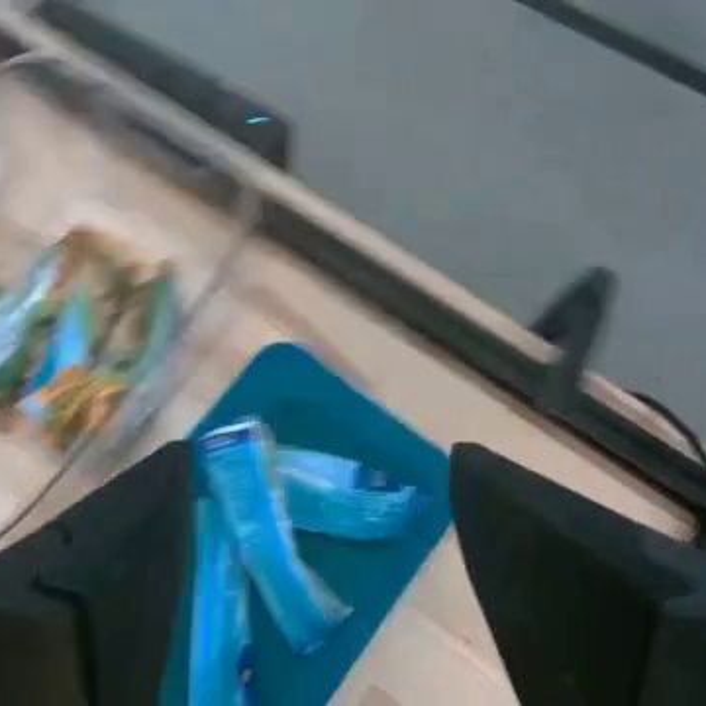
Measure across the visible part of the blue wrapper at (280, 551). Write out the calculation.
True size ≈ 12.1 cm
Edges: (223, 429), (322, 640)
Size in the image = √((322 − 223)² + (640 − 429)²) = 233 px
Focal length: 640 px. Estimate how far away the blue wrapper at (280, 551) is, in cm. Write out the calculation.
Distance = focal length × true size ÷ size in the image = 640 × 12.1 ÷ 233 = 33.2 cm
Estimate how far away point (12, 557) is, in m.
0.07
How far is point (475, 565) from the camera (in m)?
0.10
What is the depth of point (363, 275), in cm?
41.1
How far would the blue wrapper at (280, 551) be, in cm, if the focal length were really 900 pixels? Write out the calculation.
Distance = focal length × true size ÷ size in the image = 900 × 12.1 ÷ 233 = 46.7 cm
